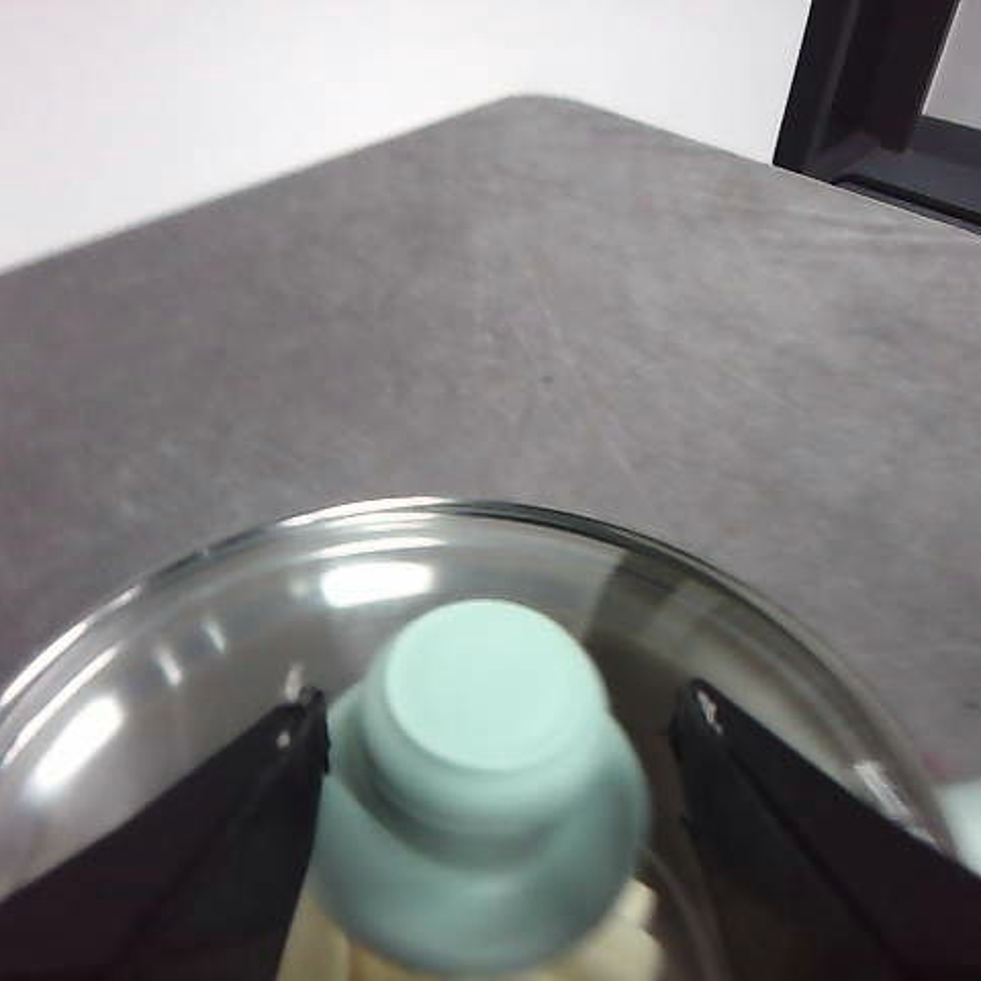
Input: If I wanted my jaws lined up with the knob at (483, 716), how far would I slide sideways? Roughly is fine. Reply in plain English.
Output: Lining my fingers up with the knob at (483, 716) takes a sideways move of 3mm to the left.
